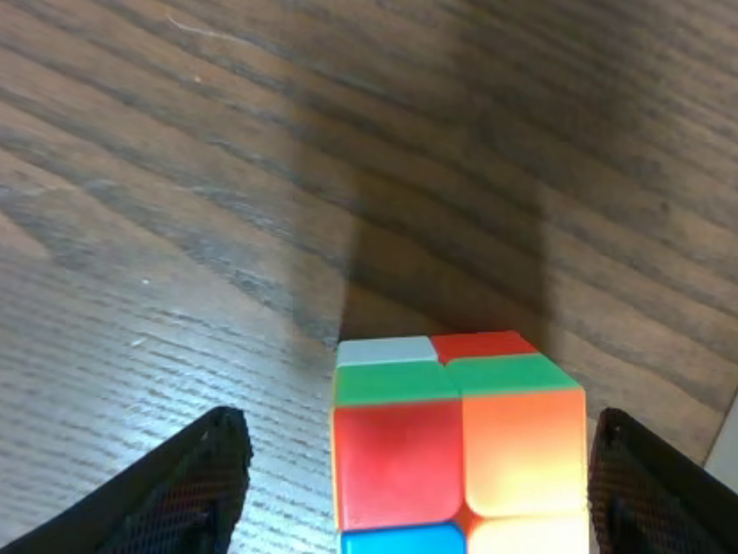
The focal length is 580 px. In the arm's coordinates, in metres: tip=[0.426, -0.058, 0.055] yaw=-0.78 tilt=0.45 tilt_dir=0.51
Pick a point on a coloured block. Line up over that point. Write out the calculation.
Coloured block: pixel (400, 474)
Spot straight below the gripper: (396, 414)
Gap right in the picture ≈ 0.001 m
Gap up in the picture ≈ -0.012 m
Picture right, in the arm's axes = (cos(yaw), sin(yaw)) = (cos(-0.78), sin(-0.78)) = (0.711, -0.703)
Picture up, in the arm's axes = (-sin(yaw), cos(yaw)) = (0.703, 0.711)
Move = gap right * picture right + gap up * picture up = 0.001 * (0.711, -0.703) + (-0.012) * (0.703, 0.711) = (-0.008, -0.009) m
Goal = tip + move = (0.426, -0.058) + (-0.008, -0.009) = (0.418, -0.067) m
Distance to move = sqrt((-0.008)^2 + (-0.009)^2) = 0.012 m
Lined up before the move (within 0.02 m)? 0.012 < 0.02, so yes
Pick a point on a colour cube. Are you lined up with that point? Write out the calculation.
Colour cube: pixel (460, 412)
Spot straight below the gripper: (396, 414)
Gap right in the picture ≈ 0.013 m
Gap up in the picture ≈ 0.000 m
Picture right, in the arm's axes = (cos(yaw), sin(yaw)) = (cos(-0.78), sin(-0.78)) = (0.711, -0.703)
Picture up, in the arm's axes = (-sin(yaw), cos(yaw)) = (0.703, 0.711)
Move = gap right * picture right + gap up * picture up = 0.013 * (0.711, -0.703) + 0.000 * (0.703, 0.711) = (0.009, -0.009) m
Goal = tip + move = (0.426, -0.058) + (0.009, -0.009) = (0.435, -0.067) m
Distance to move = sqrt(0.009^2 + (-0.009)^2) = 0.013 m
Lined up (within 0.02 m)? 0.013 < 0.02, so yes
